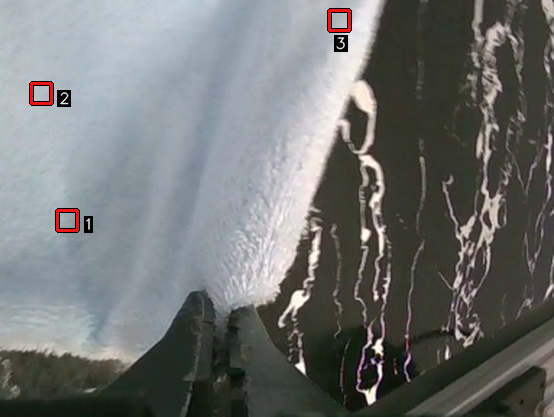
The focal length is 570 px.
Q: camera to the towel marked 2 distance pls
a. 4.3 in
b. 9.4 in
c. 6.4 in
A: c. 6.4 in
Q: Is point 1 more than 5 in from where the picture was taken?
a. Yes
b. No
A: a. Yes
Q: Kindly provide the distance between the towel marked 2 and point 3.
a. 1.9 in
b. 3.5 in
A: b. 3.5 in
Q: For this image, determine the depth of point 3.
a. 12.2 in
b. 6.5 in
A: b. 6.5 in
